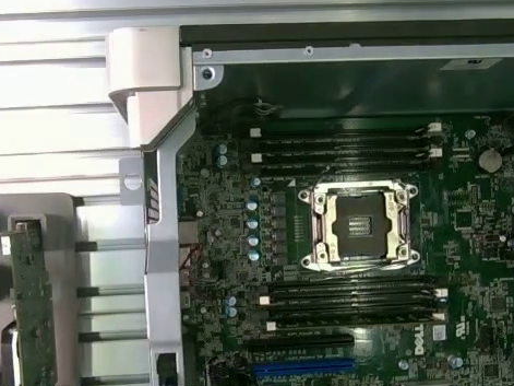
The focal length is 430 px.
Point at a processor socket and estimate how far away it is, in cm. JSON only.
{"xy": [360, 220], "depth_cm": 36.0}
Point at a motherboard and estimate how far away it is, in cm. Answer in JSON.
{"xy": [348, 264], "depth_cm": 36.1}
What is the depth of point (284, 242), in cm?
35.6
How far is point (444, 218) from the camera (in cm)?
36.5
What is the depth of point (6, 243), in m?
0.289
